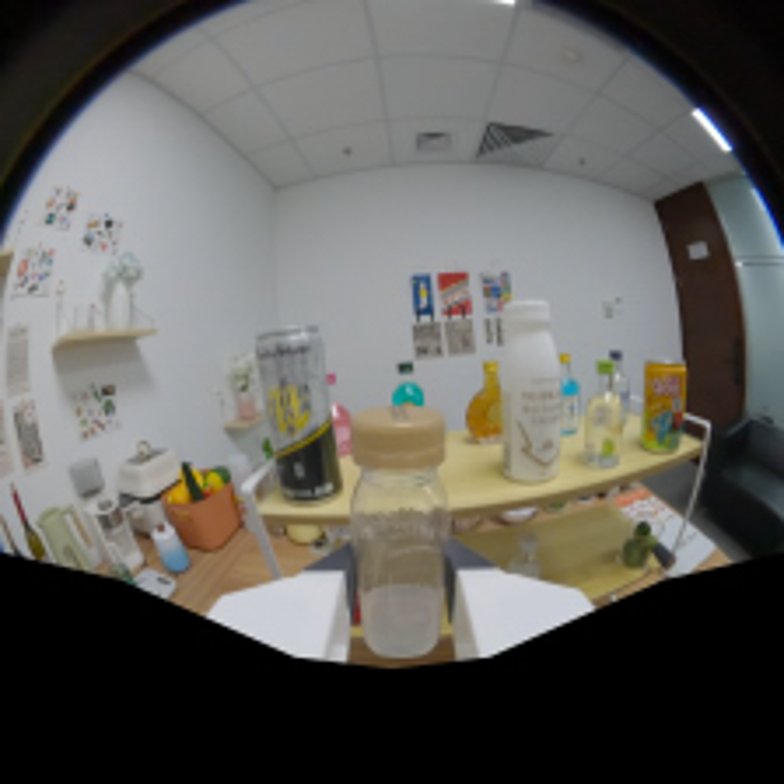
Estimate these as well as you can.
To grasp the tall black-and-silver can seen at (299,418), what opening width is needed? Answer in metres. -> 0.050m
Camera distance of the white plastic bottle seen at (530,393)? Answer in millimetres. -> 216mm
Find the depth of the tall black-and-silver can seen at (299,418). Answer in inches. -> 8.7in
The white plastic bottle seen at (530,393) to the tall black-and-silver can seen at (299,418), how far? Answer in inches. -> 6.9in
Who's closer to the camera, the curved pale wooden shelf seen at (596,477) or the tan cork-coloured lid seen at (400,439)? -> the tan cork-coloured lid
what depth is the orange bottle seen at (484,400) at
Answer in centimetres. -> 33.3cm
